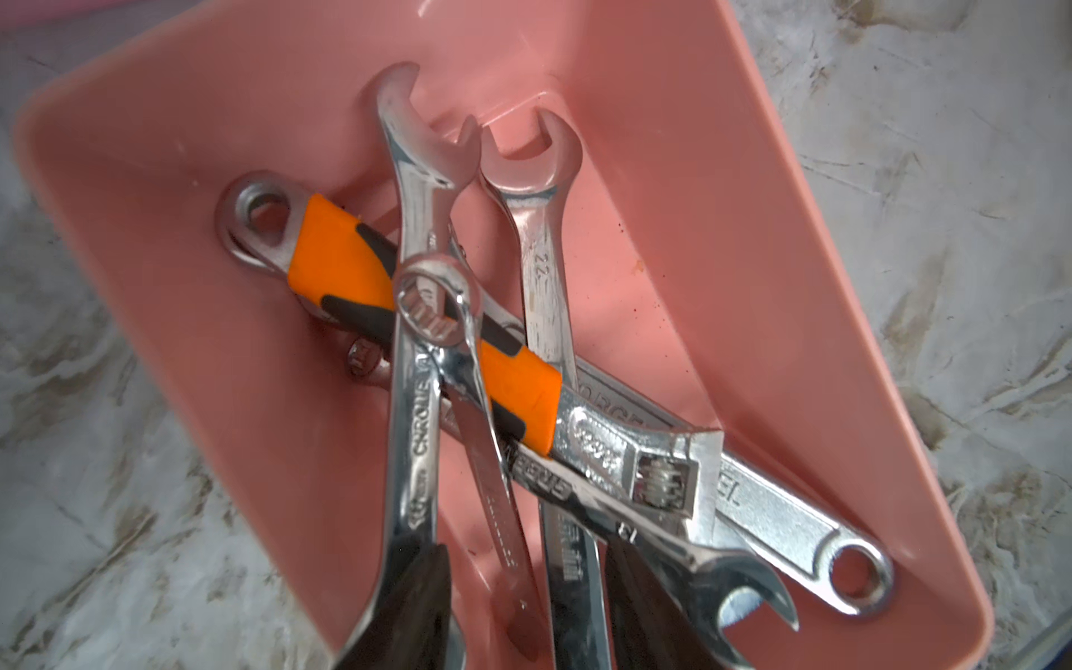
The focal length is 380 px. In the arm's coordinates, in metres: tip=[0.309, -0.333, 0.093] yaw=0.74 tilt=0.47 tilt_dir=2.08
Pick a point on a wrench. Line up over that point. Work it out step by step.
Wrench: pixel (701, 573)
Going straight down, the gripper lands at: (510, 461)
Offset right in the image ≈ 0.045 m
Offset up in the image ≈ -0.006 m
Image right, in the arm's axes = (cos(yaw), sin(yaw)) = (cos(0.74), sin(0.74)) = (0.738, 0.674)
Image up, in the arm's axes = (-sin(yaw), cos(yaw)) = (-0.674, 0.738)
Move = offset right × image right + offset up × image up = 0.045 × (0.738, 0.674) + (-0.006) × (-0.674, 0.738) = (0.037, 0.026) m
Goal = tip + move = (0.309, -0.333) + (0.037, 0.026) = (0.346, -0.307) m
Length of the move = √(0.037² + 0.026²) = 0.045 m
Lined up before moving (within 0.02 m)? 0.045 ≥ 0.02, so no
